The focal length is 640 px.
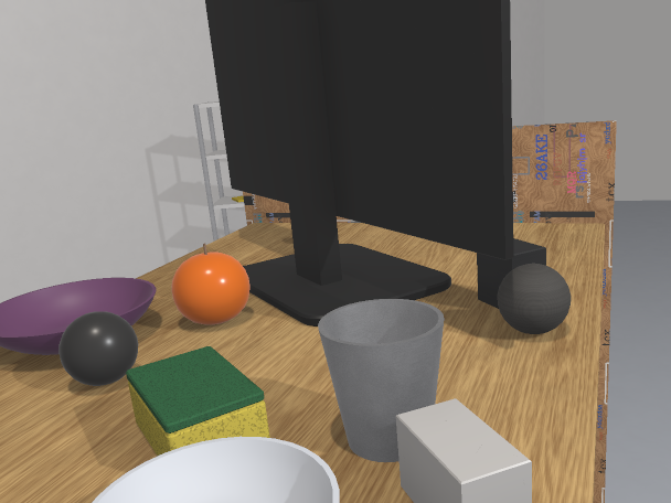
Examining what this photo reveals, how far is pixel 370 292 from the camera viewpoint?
0.619 meters

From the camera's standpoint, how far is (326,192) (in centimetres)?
63.8

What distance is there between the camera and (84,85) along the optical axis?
2690 millimetres

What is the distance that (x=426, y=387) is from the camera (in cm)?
35.2

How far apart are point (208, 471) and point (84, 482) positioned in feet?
0.273

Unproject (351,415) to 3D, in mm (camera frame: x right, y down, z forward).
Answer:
(9, 92, 359)

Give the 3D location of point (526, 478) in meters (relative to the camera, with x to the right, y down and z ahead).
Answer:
(0.085, 0.100, 0.279)

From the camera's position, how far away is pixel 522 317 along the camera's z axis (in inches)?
19.28

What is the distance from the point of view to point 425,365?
34.5cm

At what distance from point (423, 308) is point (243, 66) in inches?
19.35

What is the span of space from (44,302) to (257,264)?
23.0 centimetres

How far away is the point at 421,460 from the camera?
0.305 m

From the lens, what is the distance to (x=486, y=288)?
584 mm

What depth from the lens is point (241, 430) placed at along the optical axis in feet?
1.218

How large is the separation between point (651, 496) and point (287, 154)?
1308mm

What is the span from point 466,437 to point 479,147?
22.5cm

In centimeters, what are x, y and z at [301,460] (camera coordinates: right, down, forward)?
(-1.7, 10.9, 33.1)
